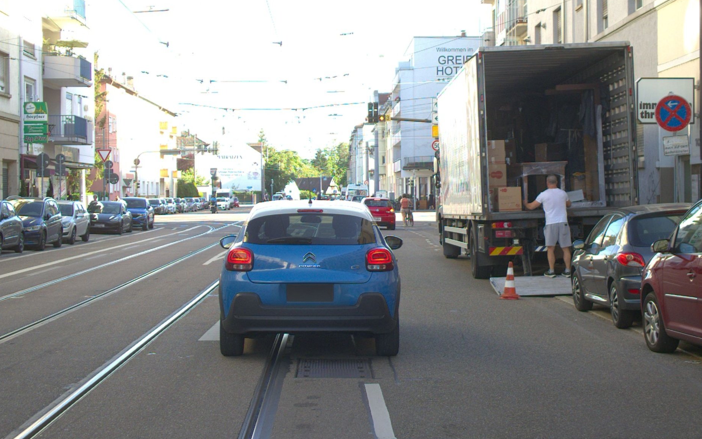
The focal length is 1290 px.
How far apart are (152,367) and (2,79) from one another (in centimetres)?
4002

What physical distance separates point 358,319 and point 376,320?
0.16 m

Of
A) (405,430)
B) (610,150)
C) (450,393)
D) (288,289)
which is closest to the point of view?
(405,430)

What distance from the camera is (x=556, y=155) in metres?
24.3

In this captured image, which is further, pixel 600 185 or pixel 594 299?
pixel 600 185

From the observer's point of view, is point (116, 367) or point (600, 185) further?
point (600, 185)

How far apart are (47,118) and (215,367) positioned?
44709mm

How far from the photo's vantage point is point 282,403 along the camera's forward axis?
9583 mm

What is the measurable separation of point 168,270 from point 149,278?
225 centimetres

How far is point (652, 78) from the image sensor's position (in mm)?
24955

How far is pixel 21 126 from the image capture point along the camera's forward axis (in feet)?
171

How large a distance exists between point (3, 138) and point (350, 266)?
134 ft

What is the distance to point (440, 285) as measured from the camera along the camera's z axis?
2206 centimetres

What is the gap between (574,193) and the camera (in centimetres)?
2334

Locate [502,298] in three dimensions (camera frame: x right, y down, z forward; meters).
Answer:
(2.30, 1.19, 19.63)

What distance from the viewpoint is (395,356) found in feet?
38.6

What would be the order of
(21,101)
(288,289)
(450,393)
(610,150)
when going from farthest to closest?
1. (21,101)
2. (610,150)
3. (288,289)
4. (450,393)

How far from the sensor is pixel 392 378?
11.0 m

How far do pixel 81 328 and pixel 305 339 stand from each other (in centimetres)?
417

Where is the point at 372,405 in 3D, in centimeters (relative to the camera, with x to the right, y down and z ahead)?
(16, 133, 930)

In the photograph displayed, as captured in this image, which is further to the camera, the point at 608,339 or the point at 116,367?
the point at 608,339

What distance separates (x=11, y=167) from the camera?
166ft

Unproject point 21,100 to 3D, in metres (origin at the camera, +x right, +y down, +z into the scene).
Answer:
(-13.29, -4.74, 52.09)
